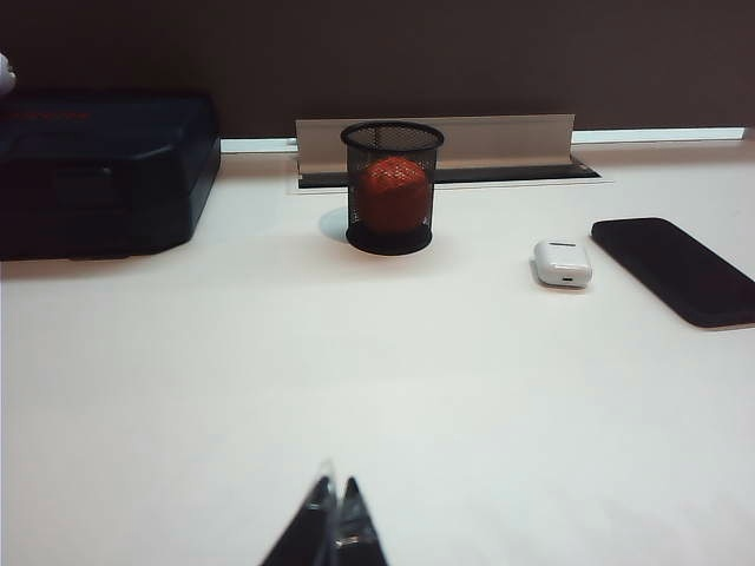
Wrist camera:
the phone at (x=703, y=288) side relative to gripper (left/right) ... Right
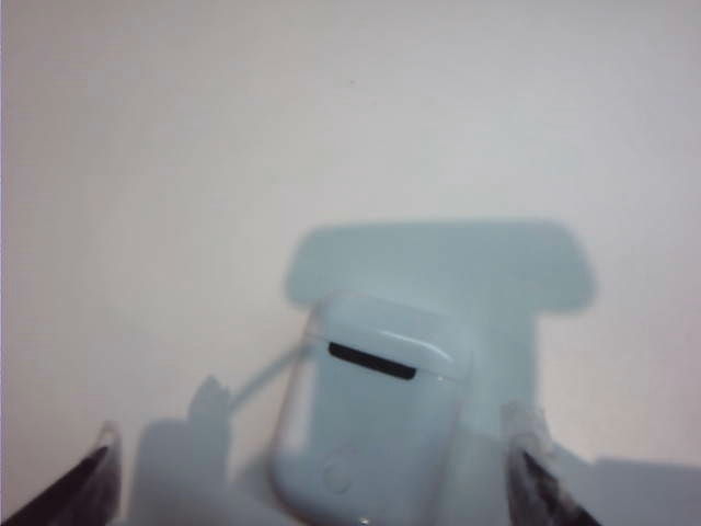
the white wireless headphone case at (x=366, y=426) side relative to gripper (left/right) ... Right
